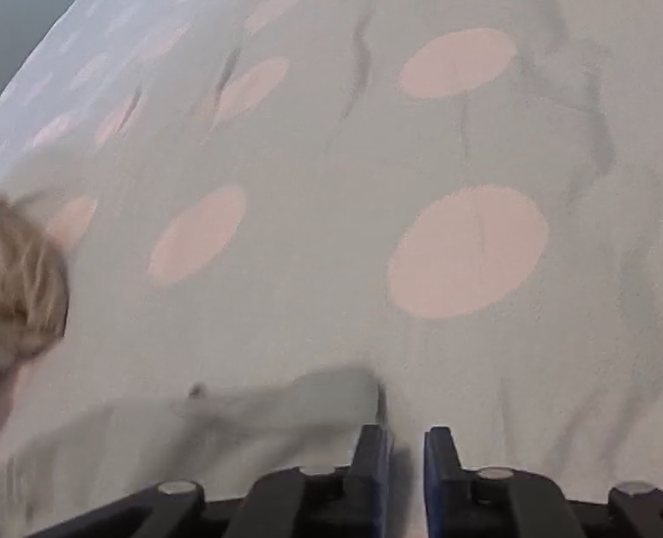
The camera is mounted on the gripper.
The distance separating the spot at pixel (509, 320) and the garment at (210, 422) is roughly 5 inches.
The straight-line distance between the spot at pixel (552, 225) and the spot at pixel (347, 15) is 12 inches.
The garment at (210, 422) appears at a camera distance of 9 inches.
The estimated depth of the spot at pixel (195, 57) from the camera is 24 inches.
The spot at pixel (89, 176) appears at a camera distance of 22 inches.
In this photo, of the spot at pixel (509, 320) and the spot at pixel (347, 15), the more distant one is the spot at pixel (347, 15).
